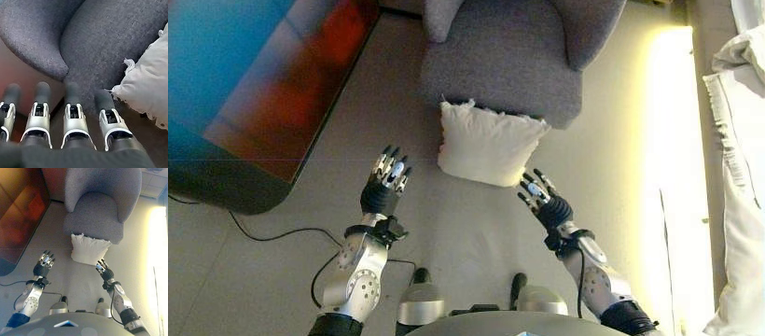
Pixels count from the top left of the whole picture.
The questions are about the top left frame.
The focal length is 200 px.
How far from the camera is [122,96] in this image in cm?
63.0

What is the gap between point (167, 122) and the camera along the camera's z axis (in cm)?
66.5

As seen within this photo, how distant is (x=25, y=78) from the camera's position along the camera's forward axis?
133.8 cm

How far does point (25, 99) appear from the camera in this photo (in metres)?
1.40

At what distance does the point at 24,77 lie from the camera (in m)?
1.33
